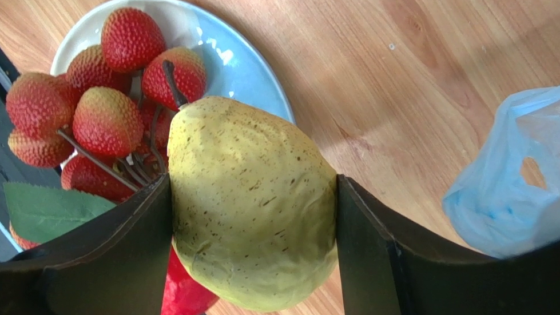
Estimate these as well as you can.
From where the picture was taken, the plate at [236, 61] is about 22 centimetres away.
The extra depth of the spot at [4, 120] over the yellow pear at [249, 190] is 19 centimetres.
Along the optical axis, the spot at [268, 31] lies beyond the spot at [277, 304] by 8 centimetres.
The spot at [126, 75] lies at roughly 22 centimetres from the camera.
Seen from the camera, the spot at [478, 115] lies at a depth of 21 centimetres.
